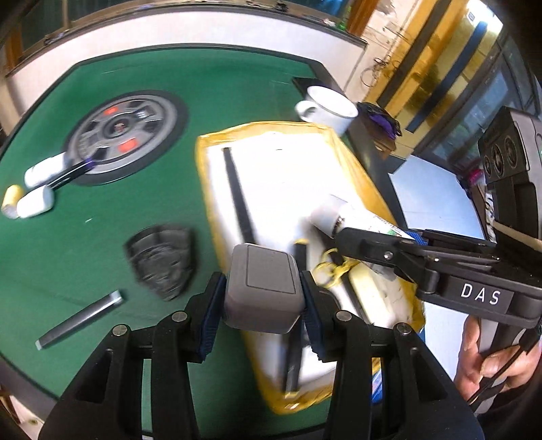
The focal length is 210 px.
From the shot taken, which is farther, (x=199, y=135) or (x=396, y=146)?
(x=396, y=146)

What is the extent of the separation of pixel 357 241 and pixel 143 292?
185 mm

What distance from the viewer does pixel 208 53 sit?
41.5 centimetres

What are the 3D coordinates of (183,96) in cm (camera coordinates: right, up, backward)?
(-13.7, 22.5, -30.4)

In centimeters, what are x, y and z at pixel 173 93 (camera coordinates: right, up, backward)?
(-16.0, 23.6, -30.4)

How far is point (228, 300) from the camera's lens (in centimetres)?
8.9

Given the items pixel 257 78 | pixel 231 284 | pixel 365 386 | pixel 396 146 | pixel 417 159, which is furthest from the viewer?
pixel 417 159

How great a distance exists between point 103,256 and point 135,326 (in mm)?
80

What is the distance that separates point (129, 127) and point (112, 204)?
0.139 meters

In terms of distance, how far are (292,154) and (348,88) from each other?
1.457 metres

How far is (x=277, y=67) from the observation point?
1.422 feet

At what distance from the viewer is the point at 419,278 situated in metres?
0.066

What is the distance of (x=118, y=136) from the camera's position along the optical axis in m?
0.238

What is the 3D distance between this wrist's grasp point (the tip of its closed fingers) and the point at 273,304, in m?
0.043

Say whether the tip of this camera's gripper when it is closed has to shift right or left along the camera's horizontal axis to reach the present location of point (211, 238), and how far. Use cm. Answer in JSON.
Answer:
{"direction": "left", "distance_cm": 4.9}

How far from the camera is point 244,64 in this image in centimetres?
40.6

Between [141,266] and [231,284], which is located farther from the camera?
[141,266]

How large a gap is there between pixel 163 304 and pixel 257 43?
4.454 feet

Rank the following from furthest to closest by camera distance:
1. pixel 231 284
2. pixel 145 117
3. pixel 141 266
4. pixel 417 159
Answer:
pixel 417 159, pixel 145 117, pixel 141 266, pixel 231 284

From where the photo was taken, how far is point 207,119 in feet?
0.933

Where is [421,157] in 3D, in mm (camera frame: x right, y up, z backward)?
(1898, 777, -1843)

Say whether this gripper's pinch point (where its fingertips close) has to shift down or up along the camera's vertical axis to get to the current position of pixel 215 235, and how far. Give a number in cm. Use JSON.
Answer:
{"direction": "up", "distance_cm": 2.5}

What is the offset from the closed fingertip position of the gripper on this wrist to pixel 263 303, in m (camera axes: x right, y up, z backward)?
(0.001, 0.000, 0.044)

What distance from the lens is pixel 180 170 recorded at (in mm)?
235

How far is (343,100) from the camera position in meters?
0.289

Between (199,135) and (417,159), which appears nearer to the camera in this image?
(199,135)

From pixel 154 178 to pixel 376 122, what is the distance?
3.975 ft
